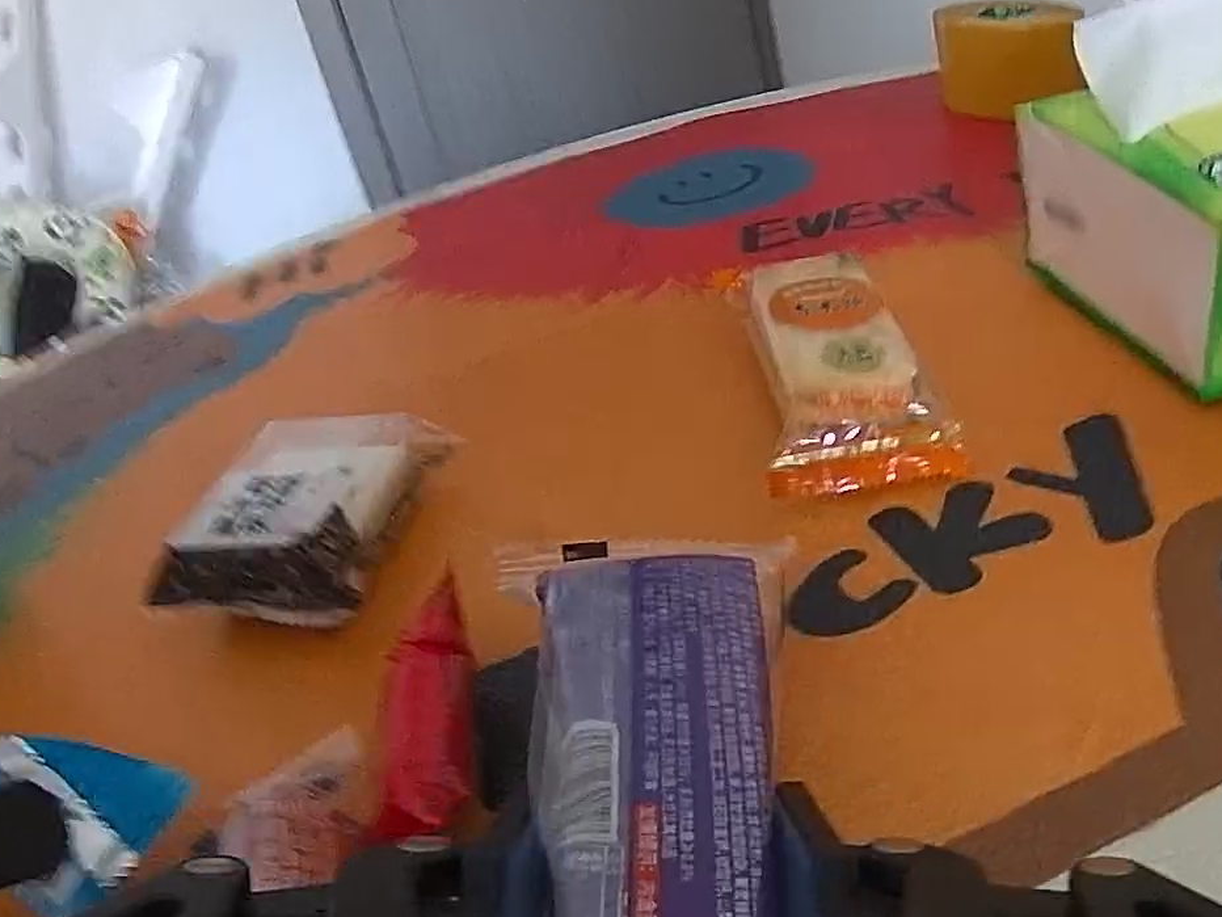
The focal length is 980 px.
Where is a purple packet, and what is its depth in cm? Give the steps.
Position in the image: (648, 766)
Endpoints: (536, 814), (770, 814)
Size in the image = 770 - 536 = 234 px
Real size ≈ 3.1 cm
Distance from the camera = focal length × real size / size in the image = 980 × 3.1 / 234 = 13.0 cm
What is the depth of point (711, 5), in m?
1.710
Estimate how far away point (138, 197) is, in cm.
151.9
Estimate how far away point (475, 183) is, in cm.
50.4
